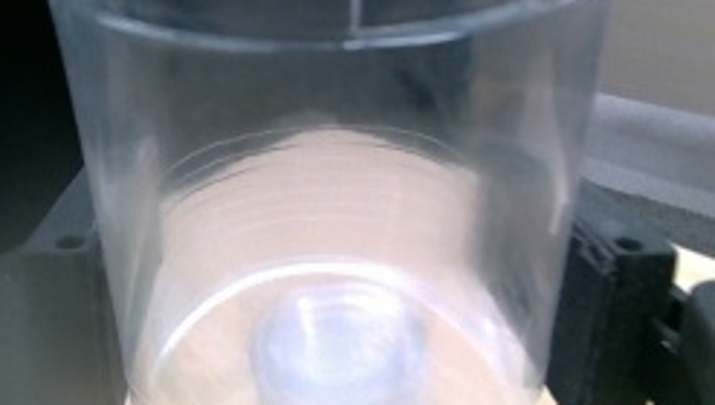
The distance from the camera to the spot at (505, 391) is 8.3cm.
The camera sees the spot at (305, 391) at a depth of 7.3cm.
The spot at (360, 227) is at a depth of 6.7cm.
As far as I can tell, the spot at (172, 368) is 7.3cm from the camera.
The camera is separated from the spot at (551, 299) by 8.4cm.
The distance from the camera to the spot at (285, 371) is 7.2cm.
The camera depth at the spot at (429, 227) is 6.9cm.
The estimated distance from the spot at (505, 391) to the spot at (551, 299) is 1.3cm.
